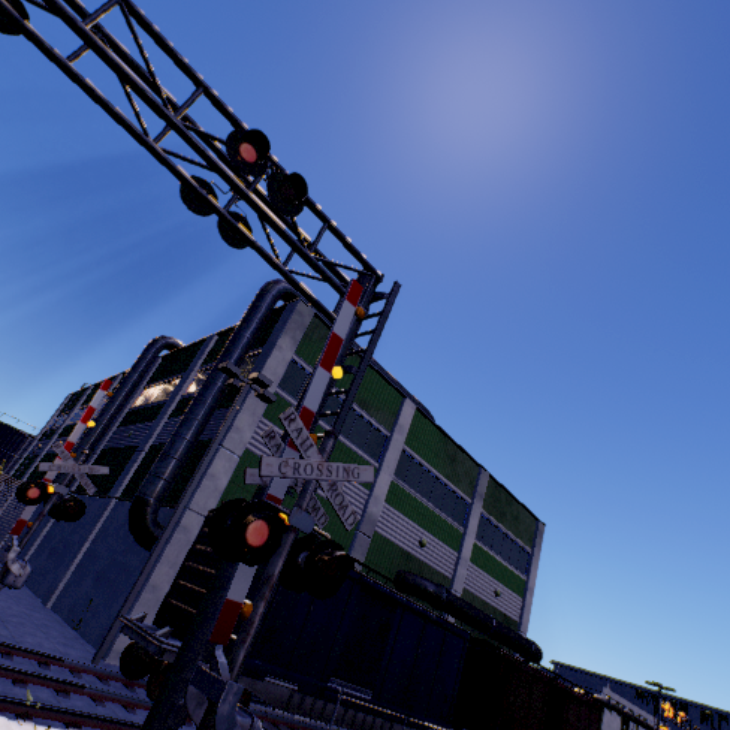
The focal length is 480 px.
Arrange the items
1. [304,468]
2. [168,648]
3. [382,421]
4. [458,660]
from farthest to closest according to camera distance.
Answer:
1. [382,421]
2. [458,660]
3. [168,648]
4. [304,468]

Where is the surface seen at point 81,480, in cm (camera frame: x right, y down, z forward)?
(-903, 371, 1513)

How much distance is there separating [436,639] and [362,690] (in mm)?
3510

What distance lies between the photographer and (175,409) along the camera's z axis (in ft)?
80.7

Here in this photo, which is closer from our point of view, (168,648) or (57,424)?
(168,648)

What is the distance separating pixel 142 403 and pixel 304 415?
2692 centimetres

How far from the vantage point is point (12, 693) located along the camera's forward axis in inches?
340

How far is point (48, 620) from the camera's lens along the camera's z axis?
56.4 feet

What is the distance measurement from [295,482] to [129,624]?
8.82m

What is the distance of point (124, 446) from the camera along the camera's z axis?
26.6 meters

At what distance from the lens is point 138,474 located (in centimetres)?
2244

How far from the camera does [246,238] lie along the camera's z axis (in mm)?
8401

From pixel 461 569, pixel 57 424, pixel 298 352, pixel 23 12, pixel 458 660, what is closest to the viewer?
pixel 23 12

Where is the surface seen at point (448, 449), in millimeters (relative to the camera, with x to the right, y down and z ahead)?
(4858, 4975, 27834)

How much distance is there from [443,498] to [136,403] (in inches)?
801

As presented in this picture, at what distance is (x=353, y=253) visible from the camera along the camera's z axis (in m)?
9.13

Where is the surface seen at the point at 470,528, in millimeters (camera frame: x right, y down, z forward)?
(6223, 9694, 27867)

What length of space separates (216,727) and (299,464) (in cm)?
291

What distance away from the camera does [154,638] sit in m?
11.2

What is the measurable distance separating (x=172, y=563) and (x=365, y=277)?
1242cm

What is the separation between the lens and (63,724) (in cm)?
814

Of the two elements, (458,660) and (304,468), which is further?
(458,660)

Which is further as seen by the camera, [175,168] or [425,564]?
[425,564]
